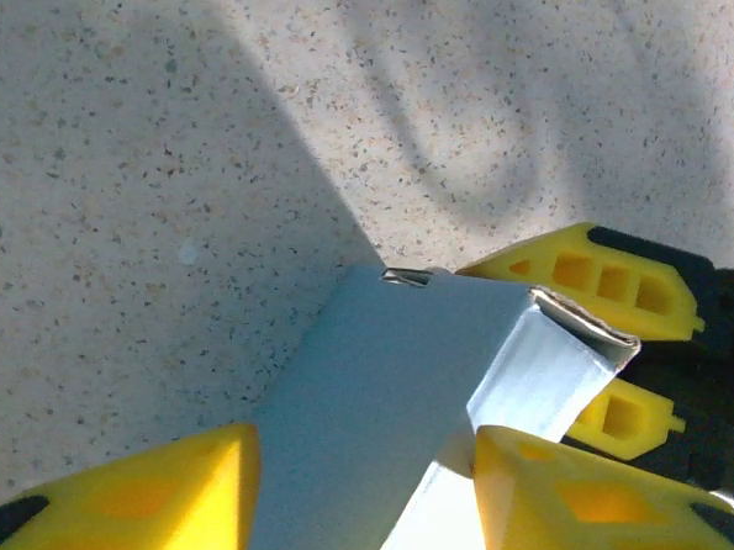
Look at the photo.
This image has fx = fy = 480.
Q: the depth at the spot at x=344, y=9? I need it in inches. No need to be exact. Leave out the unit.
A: 8
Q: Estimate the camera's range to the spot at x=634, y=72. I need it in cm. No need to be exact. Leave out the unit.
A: 27
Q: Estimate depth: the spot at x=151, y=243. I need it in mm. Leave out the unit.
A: 183
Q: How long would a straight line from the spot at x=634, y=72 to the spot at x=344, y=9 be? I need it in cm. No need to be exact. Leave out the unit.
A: 17
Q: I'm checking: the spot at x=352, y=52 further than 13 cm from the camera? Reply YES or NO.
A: YES
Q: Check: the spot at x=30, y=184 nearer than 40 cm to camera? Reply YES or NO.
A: YES
